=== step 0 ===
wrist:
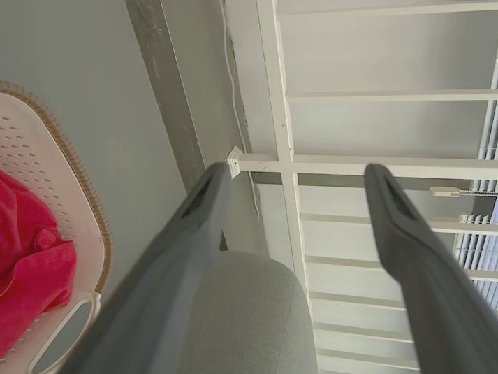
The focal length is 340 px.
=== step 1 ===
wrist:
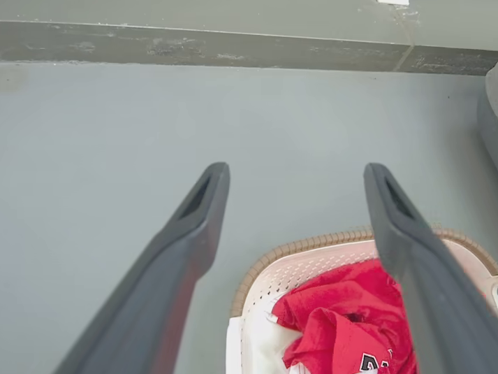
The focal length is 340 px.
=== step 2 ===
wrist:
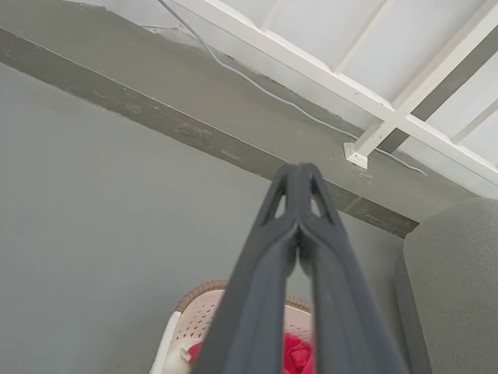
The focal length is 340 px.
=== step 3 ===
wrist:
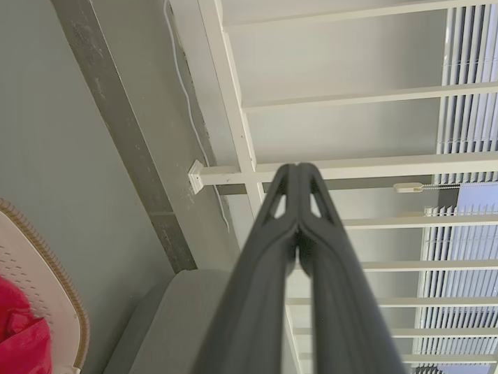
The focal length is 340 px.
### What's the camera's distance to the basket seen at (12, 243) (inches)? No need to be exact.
16 in.

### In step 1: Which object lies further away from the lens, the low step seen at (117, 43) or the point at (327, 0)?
The point at (327, 0).

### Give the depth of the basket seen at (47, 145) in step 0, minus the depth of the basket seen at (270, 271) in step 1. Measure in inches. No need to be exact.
2 in.

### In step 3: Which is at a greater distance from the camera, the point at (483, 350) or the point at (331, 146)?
The point at (483, 350).

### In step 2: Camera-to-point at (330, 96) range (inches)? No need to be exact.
40 in.

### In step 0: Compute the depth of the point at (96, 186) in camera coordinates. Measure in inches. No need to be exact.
25 in.

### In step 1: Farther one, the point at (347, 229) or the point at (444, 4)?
The point at (444, 4).

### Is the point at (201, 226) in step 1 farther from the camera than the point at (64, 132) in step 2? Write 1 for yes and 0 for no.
0

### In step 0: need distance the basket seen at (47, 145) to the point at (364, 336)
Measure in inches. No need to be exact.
53 in.

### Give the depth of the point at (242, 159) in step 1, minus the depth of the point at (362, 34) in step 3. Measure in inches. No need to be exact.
-15 in.

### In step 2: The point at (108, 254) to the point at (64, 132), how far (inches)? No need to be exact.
10 in.

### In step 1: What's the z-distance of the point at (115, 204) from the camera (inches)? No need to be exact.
18 in.

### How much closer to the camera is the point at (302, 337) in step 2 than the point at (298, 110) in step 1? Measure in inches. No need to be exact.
3 in.

